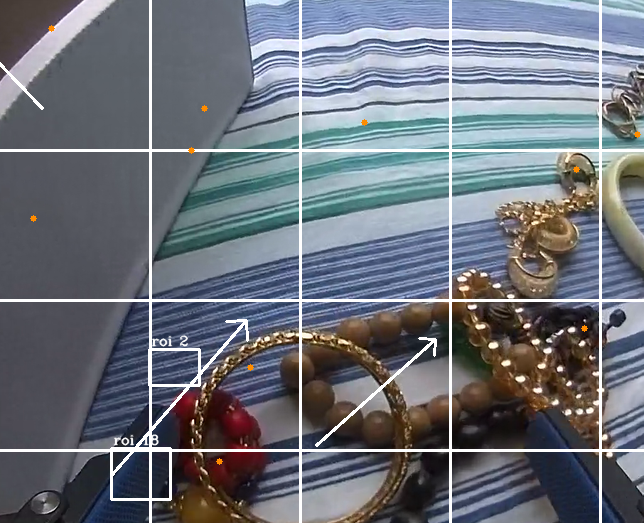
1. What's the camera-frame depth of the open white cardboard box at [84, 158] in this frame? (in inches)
4.5 inches
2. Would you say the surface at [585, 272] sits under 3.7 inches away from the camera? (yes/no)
No
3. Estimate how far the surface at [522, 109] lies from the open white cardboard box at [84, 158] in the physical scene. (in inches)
8.5 inches
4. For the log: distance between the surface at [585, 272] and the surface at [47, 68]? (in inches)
8.2 inches
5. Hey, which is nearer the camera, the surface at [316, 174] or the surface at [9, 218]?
The surface at [9, 218]
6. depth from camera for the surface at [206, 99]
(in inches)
7.0 inches
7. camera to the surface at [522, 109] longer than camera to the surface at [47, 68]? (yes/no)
Yes
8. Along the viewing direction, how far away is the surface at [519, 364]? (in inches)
5.3 inches
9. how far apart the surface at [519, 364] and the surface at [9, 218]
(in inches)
6.2 inches
